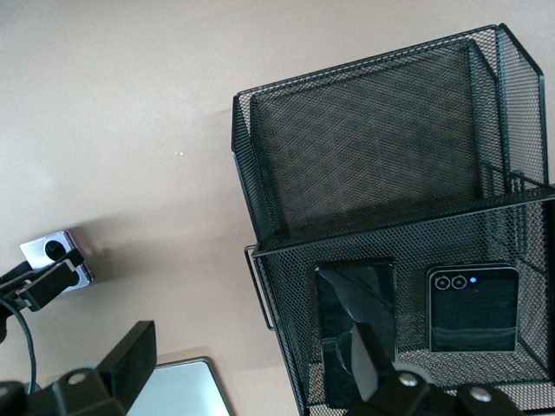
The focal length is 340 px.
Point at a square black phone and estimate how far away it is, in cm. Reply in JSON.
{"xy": [473, 298], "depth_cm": 28.3}
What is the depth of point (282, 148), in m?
0.407
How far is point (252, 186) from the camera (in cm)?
31.2
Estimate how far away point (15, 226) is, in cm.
47.8
